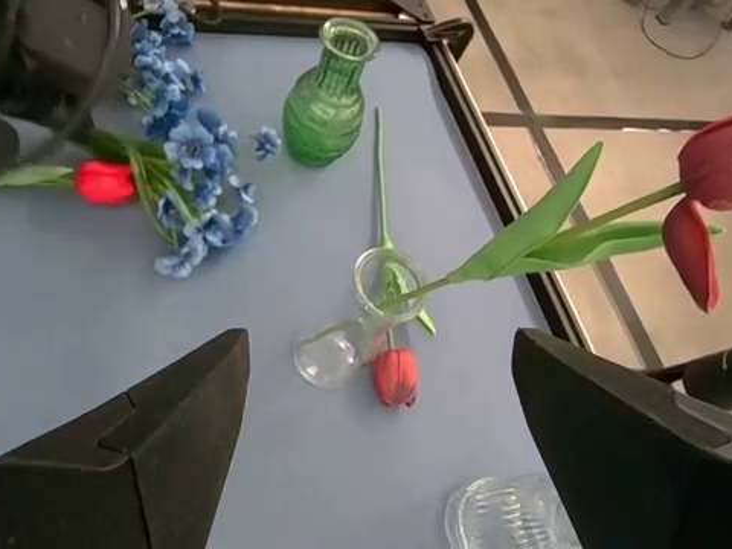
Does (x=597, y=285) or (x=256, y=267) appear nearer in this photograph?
(x=256, y=267)

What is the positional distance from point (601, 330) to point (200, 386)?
1783 mm

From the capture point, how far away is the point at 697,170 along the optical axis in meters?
0.180

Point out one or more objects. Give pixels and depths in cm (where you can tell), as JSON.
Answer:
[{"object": "clear vase", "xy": [368, 324]}, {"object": "small red bud", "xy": [392, 372], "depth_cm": 39.3}]

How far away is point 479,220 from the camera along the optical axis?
53.0 cm

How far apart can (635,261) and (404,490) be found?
178.3 centimetres

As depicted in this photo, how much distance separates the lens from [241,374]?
0.098m

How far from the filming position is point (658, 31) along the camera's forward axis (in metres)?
2.783

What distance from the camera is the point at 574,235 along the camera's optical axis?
228 millimetres

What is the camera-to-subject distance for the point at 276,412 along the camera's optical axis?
0.375 metres

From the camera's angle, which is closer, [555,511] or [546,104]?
[555,511]

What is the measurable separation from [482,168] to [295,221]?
233 mm

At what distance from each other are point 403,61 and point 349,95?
0.220 metres

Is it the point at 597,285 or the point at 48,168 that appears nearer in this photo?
the point at 48,168

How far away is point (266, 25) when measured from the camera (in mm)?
544

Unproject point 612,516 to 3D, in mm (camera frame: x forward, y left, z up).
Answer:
(77, -38, -37)

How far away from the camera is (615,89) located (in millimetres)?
2382

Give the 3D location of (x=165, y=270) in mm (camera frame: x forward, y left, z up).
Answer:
(394, 162, 3)
